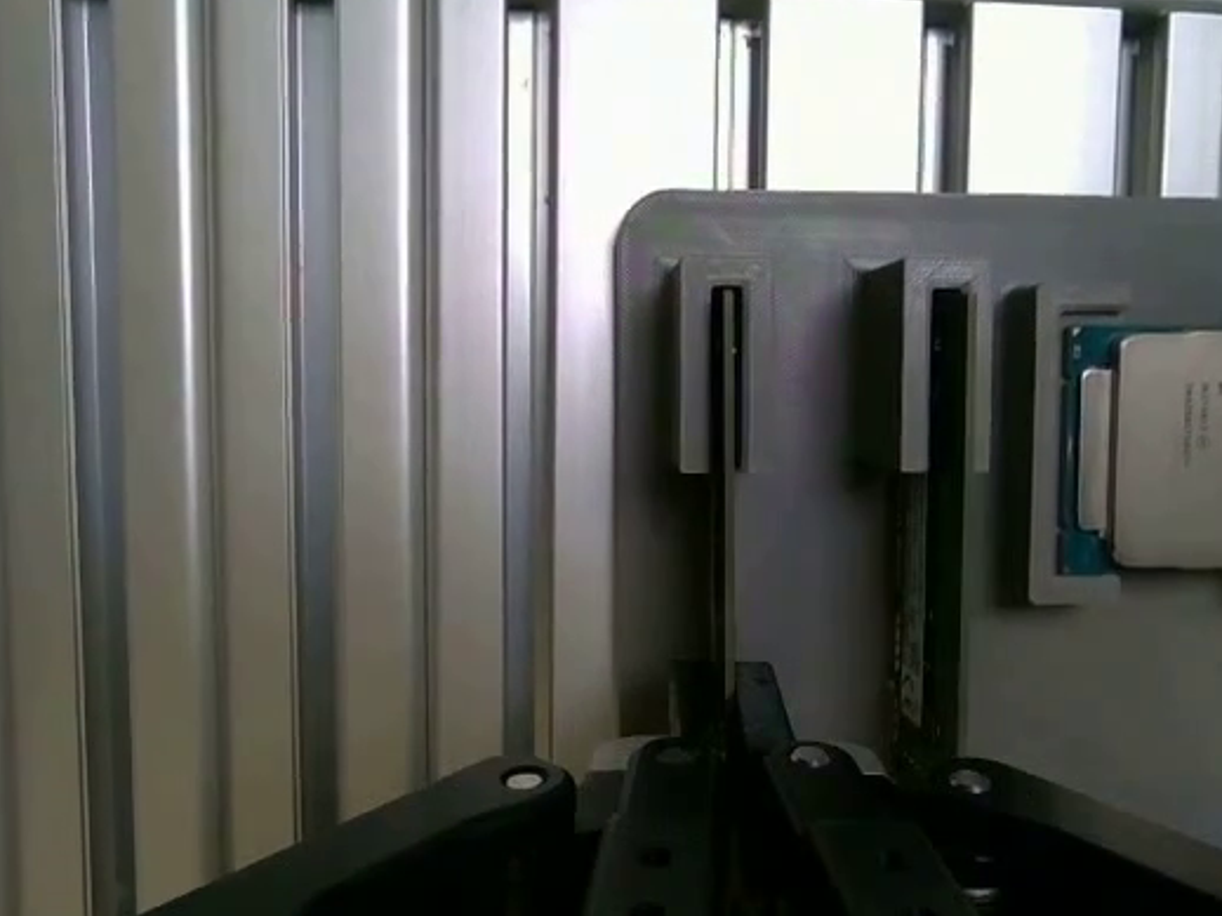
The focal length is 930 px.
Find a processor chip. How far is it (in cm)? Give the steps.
Location: (1201, 446)
Endpoints: (1201, 330), (1201, 568)
Size in the image = 568 - 330 = 238 px
Real size ≈ 4.2 cm
Distance = focal length * real size / size in the image = 930 * 4.2 / 238 = 16.4 cm
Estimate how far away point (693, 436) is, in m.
0.148
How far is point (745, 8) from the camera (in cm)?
17.7
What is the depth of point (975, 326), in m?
0.145
